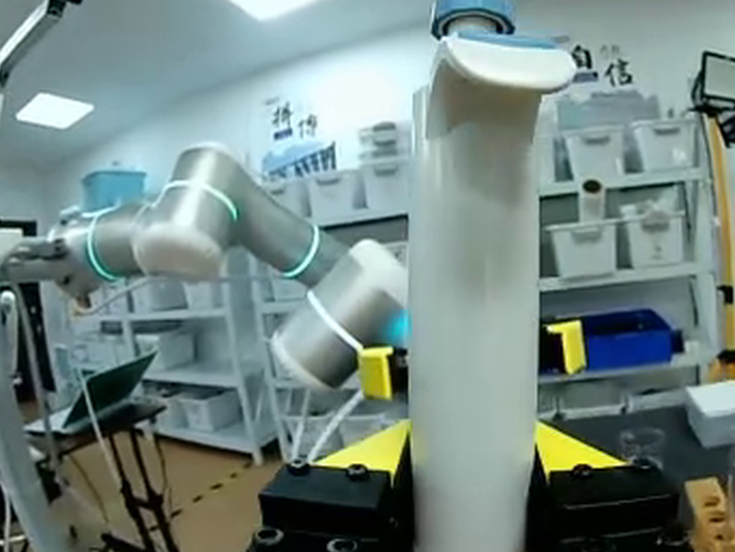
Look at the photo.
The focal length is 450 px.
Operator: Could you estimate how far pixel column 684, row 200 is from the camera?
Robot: Roughly 190.4 cm.
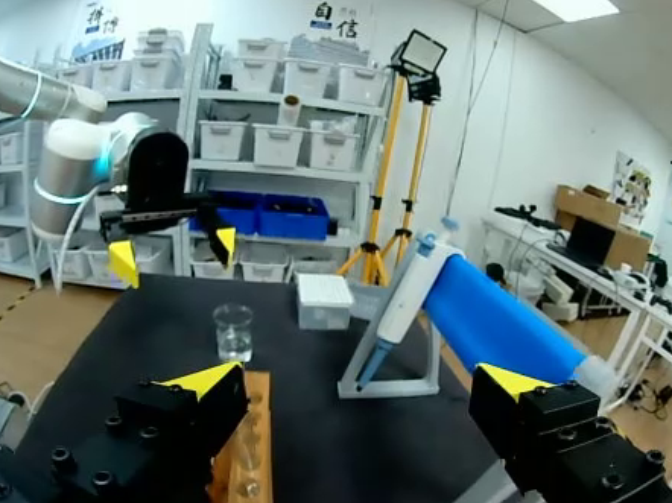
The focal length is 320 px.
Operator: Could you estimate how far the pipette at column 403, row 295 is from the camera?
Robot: Roughly 32.0 cm.
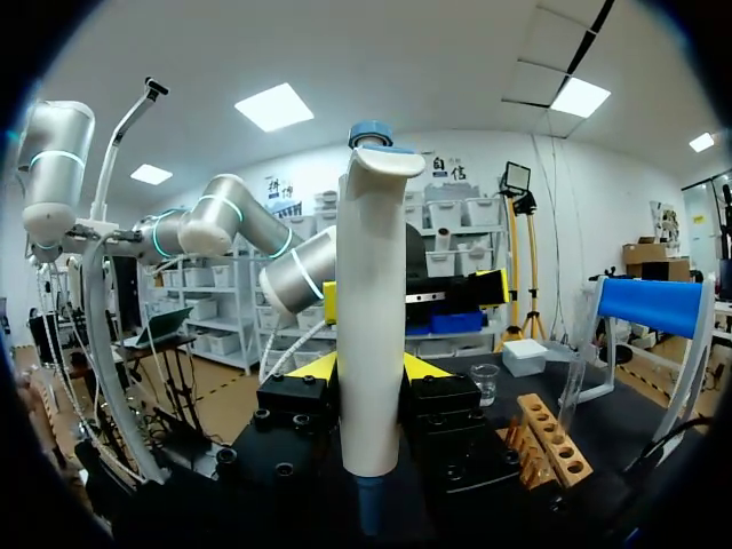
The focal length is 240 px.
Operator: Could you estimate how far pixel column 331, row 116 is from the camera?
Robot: Roughly 208.7 cm.
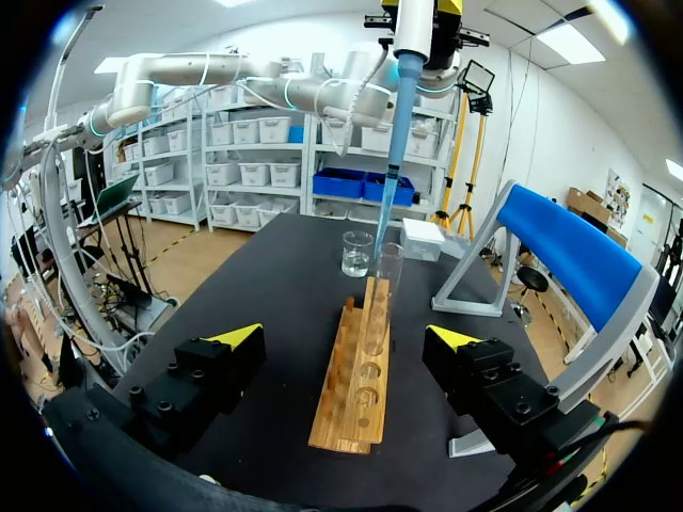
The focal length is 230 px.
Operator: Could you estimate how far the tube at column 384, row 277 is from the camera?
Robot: Roughly 17.2 cm.
